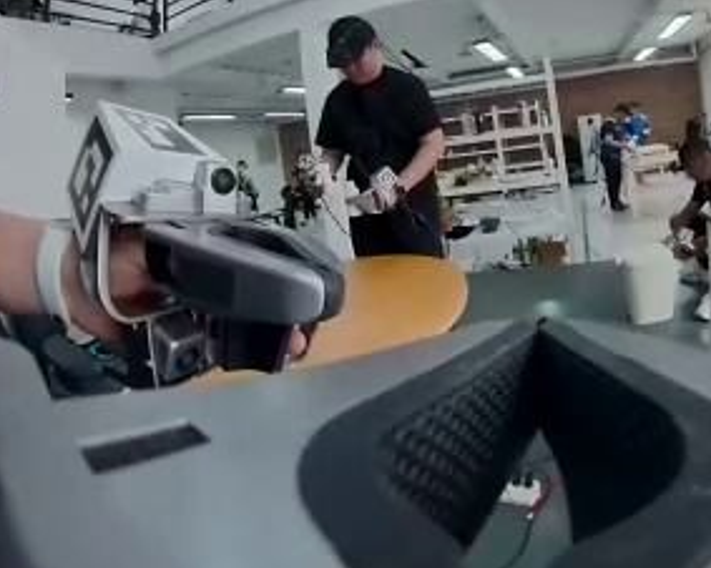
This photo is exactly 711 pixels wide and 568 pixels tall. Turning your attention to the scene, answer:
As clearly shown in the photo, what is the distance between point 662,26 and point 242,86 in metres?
6.450

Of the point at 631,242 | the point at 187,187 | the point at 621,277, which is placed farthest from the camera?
the point at 631,242

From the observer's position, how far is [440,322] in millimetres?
1039

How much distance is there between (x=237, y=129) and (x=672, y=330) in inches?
269.54

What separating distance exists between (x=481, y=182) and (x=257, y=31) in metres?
2.701

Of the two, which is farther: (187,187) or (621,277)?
(621,277)

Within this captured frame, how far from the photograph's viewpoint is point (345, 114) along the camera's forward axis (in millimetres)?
1777

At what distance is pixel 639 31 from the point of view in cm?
340.1

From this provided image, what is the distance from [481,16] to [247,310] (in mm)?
4822

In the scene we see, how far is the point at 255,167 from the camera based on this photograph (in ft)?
22.307

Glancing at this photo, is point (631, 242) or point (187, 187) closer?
point (187, 187)

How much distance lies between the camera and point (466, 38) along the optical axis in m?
4.555

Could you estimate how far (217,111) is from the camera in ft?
20.559

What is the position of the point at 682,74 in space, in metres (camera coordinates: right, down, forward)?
(4.683, -2.909, 3.587)

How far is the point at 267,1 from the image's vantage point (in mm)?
3227

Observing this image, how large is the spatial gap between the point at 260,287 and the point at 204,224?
65 mm

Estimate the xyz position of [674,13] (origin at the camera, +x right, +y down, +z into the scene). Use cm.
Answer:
(381.5, -327.9, 276.1)

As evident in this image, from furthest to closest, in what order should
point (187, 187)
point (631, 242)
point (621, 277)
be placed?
point (631, 242) > point (621, 277) > point (187, 187)

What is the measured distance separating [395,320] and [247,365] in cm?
88.7

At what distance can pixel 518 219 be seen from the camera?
125.67 inches

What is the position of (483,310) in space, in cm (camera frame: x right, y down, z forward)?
(85.5, 21.3, 265.7)

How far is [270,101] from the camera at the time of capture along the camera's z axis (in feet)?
20.349
